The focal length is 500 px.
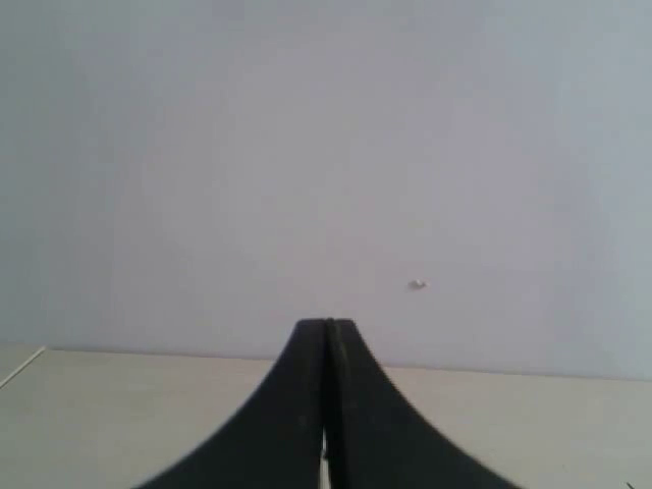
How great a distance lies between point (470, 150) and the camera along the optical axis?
665 millimetres

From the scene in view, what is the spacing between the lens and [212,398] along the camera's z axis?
25.10 inches

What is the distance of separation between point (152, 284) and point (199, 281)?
0.066m

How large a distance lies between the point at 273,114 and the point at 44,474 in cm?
46.5

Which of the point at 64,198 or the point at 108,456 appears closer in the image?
the point at 108,456

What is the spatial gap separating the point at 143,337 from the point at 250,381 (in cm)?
17.7

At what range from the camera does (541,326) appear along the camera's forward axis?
0.729m

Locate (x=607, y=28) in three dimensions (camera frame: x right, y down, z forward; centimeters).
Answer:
(34.7, -23.7, 62.0)

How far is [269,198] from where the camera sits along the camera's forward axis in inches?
27.12

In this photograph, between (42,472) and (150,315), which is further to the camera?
(150,315)

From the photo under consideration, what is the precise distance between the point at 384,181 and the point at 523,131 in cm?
18.9

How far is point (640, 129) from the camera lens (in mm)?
652

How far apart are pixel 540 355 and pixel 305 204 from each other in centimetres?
40.9

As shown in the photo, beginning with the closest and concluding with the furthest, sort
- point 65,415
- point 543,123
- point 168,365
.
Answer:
point 65,415, point 543,123, point 168,365

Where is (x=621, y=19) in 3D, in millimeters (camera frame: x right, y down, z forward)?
(363, -246, 617)

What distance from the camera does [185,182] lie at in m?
0.681

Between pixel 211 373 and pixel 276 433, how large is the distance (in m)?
0.674

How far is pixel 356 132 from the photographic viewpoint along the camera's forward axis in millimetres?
662

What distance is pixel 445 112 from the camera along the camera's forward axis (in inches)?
25.64

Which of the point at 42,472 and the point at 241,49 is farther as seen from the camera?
the point at 241,49

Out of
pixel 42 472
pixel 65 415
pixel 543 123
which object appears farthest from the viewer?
pixel 543 123

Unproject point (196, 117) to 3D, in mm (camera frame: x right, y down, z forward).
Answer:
(-167, -136, 658)

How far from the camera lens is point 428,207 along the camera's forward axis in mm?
690
